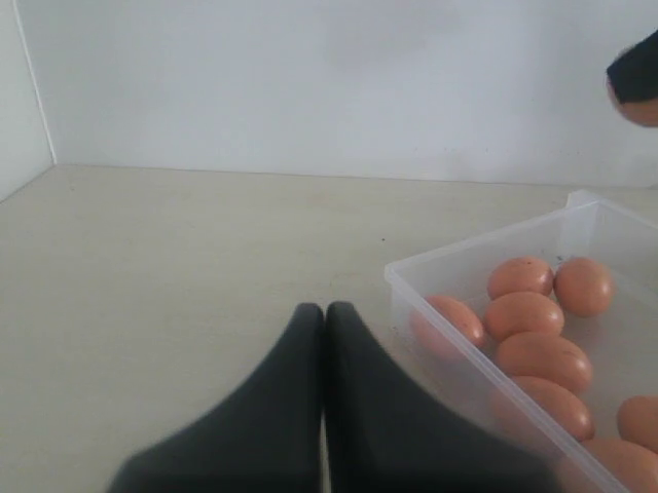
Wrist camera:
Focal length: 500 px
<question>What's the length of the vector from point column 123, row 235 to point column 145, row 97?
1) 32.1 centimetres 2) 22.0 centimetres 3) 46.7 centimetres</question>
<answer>2</answer>
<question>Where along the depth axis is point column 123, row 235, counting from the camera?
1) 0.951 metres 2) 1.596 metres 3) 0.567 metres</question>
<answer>3</answer>
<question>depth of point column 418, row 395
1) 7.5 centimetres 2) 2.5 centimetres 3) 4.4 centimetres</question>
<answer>1</answer>
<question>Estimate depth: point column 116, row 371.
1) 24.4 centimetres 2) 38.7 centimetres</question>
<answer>2</answer>
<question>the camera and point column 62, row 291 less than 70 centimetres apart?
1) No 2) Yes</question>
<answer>2</answer>
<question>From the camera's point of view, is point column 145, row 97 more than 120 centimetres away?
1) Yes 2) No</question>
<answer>2</answer>
